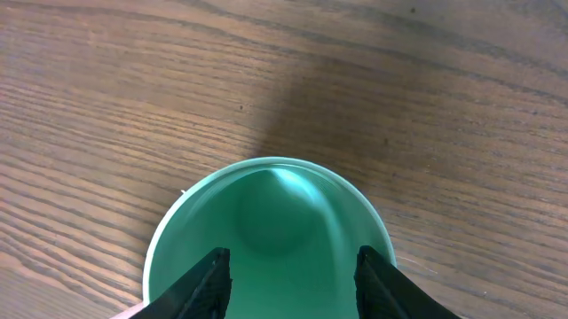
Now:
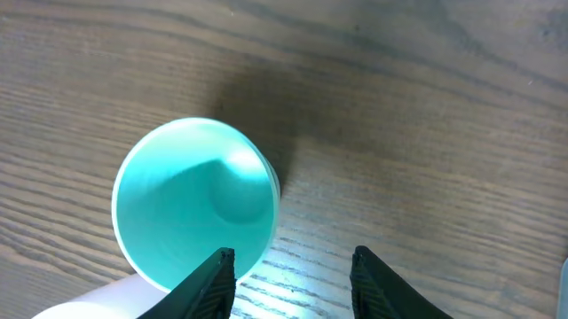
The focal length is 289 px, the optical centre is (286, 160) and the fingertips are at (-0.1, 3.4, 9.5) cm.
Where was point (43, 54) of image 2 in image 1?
[47, 47]
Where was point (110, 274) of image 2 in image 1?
[116, 295]
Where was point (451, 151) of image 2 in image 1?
[536, 172]
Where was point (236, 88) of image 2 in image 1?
[260, 86]
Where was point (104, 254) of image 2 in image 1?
[110, 273]
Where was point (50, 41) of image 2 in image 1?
[54, 32]
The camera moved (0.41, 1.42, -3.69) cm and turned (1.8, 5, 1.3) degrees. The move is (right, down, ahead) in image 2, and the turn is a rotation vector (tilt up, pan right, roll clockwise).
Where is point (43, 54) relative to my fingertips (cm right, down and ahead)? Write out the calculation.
Same point in image 1: (47, 47)
Lens distortion: small
With the camera's turn undone = (47, 47) rotated by (-1.8, -5, -1.3) degrees = (2, 55)
Disparity in x = 2 - 43 = -41 px
Pixels from centre = 2 - 286 = -284 px
Depth = (focal length * move right - pixels from centre * move ahead) / disparity = (289 * 0.41 - (-284) * (-3.69)) / (-41) = (118.49 - 1047.96) / (-41) = -929.47 / (-41) = 22.7 cm
Right of the camera ~ -19.4 cm
Down from the camera ~ -8.4 cm
From the fingertips = (right, down, depth) - fingertips = (-19.4, -8.4, 22.7) - (-0.1, 3.4, 9.5) = (-19.3, -11.8, 13.2) cm
Would the fingertips close on that exact spot? no
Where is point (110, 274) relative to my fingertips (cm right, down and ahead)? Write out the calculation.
Same point in image 1: (116, 295)
Lens distortion: small
With the camera's turn undone = (116, 295) rotated by (-1.8, -5, -1.3) degrees = (80, 319)
Disparity in y = 319 - 274 = 45 px
Pixels from centre = 319 - 160 = 159 px
Depth = (focal length * move down - pixels from centre * move ahead) / disparity = (289 * 1.42 - 159 * (-3.69)) / 45 = (410.38 - (-586.71)) / 45 = 997.09 / 45 = 22.2 cm
Right of the camera ~ -13.7 cm
Down from the camera ~ 8.9 cm
From the fingertips = (right, down, depth) - fingertips = (-13.7, 8.9, 22.2) - (-0.1, 3.4, 9.5) = (-13.6, 5.5, 12.7) cm
Would the fingertips close on that exact spot? no
